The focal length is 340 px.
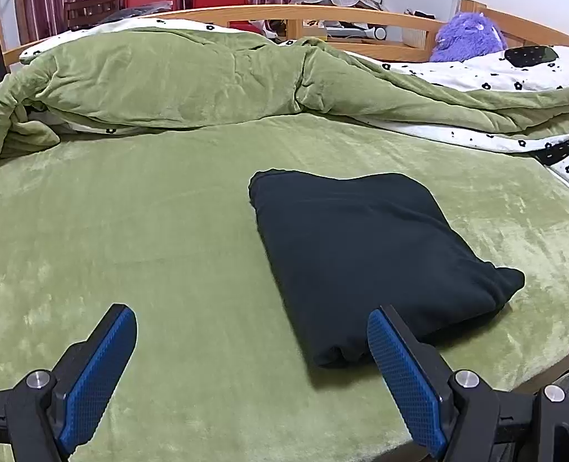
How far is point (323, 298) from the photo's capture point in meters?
0.340

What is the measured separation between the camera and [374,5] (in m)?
1.852

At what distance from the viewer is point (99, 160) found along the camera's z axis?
0.654 m

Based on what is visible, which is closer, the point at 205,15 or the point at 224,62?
the point at 224,62

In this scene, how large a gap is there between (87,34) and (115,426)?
94.7 cm

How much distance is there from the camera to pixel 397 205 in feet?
1.552

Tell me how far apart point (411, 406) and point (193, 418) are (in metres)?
0.269

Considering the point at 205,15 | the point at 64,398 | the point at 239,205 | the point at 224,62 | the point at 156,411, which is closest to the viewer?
the point at 64,398

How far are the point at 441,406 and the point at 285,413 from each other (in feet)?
0.869

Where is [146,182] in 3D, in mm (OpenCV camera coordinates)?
(-254, -90, 592)

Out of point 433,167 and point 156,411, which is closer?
point 156,411

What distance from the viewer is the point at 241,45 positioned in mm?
899

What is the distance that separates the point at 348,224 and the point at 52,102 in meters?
0.736

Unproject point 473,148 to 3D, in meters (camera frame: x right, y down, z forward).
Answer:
(0.486, -0.204, 0.763)

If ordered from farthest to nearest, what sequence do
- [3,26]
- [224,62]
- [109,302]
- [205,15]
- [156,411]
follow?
[3,26] → [205,15] → [224,62] → [109,302] → [156,411]

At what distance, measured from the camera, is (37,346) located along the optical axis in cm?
31.2

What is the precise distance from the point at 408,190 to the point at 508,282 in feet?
0.694

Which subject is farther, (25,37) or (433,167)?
(25,37)

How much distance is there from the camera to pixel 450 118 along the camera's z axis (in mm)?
765

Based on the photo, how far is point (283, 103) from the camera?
2.656 ft

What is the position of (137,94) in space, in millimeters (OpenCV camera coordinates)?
(-349, -328, 722)

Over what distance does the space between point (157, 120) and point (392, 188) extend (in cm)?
55.6

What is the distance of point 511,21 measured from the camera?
3.218 feet
